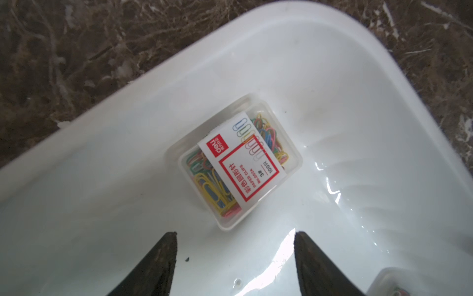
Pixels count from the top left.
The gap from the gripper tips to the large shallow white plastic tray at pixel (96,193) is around 4 inches.
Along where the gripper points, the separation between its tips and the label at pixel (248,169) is 1 inch.
